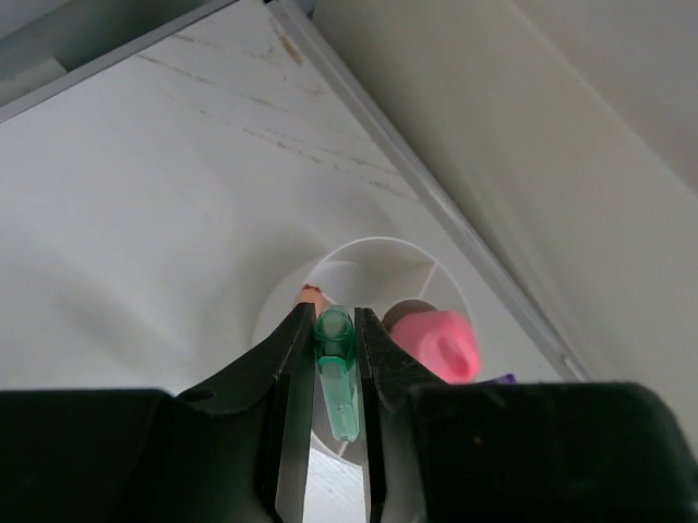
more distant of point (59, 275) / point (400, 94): point (400, 94)
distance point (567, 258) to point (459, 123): 172 mm
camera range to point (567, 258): 424 mm
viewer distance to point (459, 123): 415 mm
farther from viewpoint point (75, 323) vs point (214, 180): point (214, 180)
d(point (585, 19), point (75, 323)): 404 mm
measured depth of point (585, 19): 298 mm
